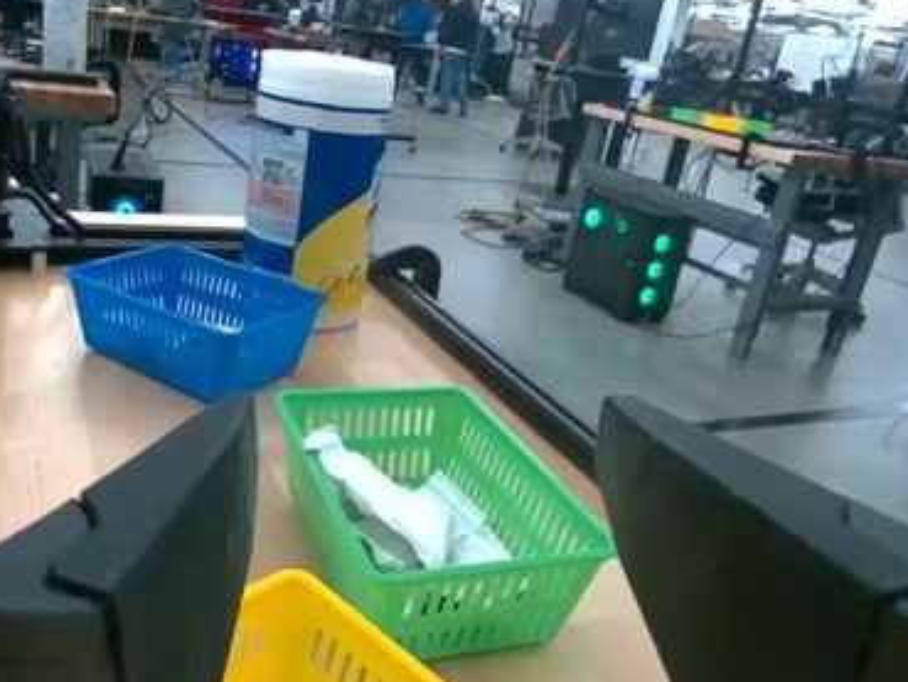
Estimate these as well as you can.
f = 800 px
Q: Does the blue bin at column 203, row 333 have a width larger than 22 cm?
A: nope
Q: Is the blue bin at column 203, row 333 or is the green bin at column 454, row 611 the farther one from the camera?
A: the blue bin
